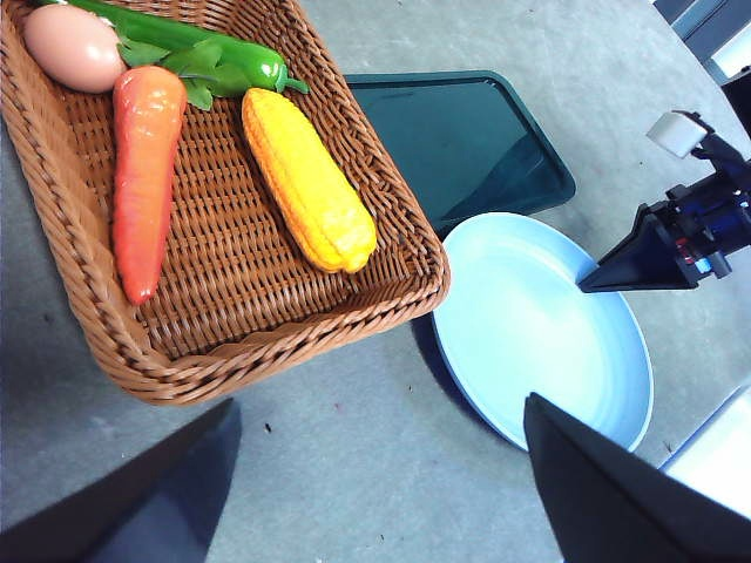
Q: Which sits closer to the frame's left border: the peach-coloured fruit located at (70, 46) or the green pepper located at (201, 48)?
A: the peach-coloured fruit
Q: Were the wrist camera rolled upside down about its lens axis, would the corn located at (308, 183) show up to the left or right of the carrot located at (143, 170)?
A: left
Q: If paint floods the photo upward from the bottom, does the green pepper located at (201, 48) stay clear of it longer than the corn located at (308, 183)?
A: yes
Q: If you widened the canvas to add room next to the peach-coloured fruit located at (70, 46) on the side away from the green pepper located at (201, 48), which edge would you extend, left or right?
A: left
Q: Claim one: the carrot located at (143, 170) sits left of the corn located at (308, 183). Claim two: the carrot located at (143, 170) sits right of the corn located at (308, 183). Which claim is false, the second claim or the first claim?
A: the second claim
